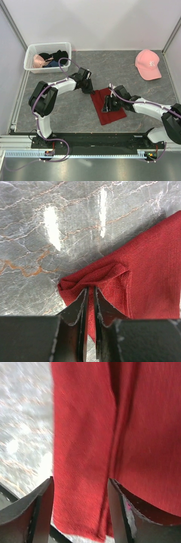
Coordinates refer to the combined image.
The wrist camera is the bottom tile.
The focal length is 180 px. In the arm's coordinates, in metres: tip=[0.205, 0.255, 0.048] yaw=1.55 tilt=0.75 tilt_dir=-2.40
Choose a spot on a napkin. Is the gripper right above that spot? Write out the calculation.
Napkin: at (159, 424)
Going straight down, the gripper lands at: (98, 469)
Offset right in the picture ≈ 0.048 m
Offset up in the picture ≈ 0.045 m
Picture right, in the arm's axes = (cos(yaw), sin(yaw)) = (cos(1.55), sin(1.55)) = (0.021, 1.000)
Picture up, in the arm's axes = (-sin(yaw), cos(yaw)) = (-1.000, 0.021)
Move = offset right × picture right + offset up × picture up = 0.048 × (0.021, 1.000) + 0.045 × (-1.000, 0.021) = (-0.044, 0.049) m
Target = tip + move = (0.205, 0.255) + (-0.044, 0.049) = (0.161, 0.304) m
Distance to move = √((-0.044)² + 0.049²) = 0.066 m
Lined up (within 0.02 m)? 0.066 ≥ 0.02, so no
